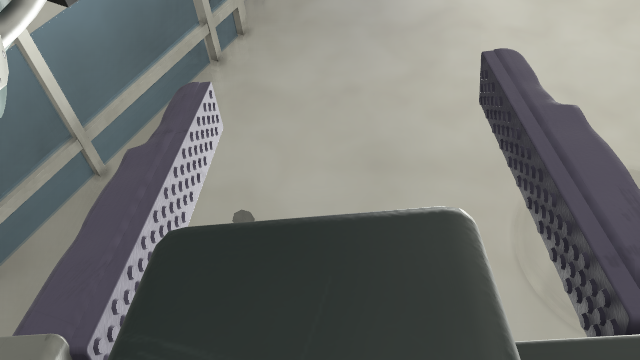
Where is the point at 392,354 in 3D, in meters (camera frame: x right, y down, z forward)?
(0.005, 0.012, 0.038)

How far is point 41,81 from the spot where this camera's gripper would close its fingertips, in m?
2.222

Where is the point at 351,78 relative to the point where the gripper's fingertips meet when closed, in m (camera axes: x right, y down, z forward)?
(0.158, -0.509, 2.668)

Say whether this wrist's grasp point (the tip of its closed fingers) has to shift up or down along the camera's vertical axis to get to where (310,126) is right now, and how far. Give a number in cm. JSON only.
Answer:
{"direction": "up", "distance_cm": 23.4}

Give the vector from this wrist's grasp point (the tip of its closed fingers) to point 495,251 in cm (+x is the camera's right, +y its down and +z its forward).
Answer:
(68.5, 31.0, 195.2)

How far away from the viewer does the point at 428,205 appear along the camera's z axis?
2280 mm

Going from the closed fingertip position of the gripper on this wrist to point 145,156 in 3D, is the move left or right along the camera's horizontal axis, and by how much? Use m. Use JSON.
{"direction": "left", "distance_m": 0.050}

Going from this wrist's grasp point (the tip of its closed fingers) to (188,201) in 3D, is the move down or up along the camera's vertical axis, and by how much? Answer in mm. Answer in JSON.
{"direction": "down", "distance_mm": 33}

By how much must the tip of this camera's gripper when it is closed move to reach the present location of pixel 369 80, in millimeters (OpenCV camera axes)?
(252, -495, 2648)

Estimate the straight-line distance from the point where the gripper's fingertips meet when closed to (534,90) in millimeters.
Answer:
57

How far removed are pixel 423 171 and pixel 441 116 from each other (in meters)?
0.367

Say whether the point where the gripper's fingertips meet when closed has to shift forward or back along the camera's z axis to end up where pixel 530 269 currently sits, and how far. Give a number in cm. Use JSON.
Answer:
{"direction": "forward", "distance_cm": 188.1}

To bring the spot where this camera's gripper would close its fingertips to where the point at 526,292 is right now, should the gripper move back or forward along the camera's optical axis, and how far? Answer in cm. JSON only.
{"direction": "forward", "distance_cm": 183.3}

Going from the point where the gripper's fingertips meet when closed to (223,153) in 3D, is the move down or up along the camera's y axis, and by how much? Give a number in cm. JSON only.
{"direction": "up", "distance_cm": 9.8}

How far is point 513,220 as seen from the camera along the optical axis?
7.234ft

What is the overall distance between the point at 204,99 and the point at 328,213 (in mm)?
2138

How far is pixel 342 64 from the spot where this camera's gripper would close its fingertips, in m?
2.813

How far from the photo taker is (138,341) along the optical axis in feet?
0.136

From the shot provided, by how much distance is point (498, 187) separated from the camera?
7.602 feet

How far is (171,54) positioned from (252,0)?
928 millimetres
